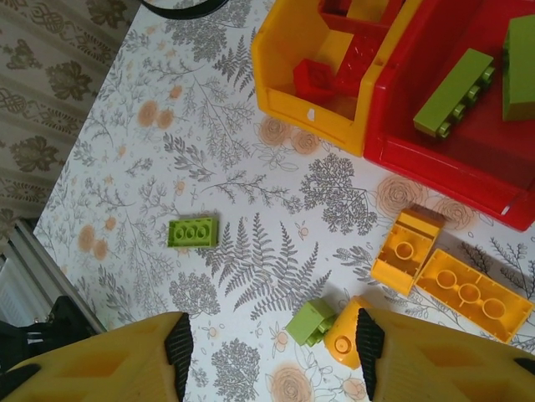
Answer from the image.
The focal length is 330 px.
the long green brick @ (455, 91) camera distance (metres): 0.24
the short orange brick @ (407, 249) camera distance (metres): 0.24
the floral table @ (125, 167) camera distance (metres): 0.46
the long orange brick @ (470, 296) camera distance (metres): 0.22
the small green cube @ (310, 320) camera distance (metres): 0.26
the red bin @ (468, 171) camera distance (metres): 0.21
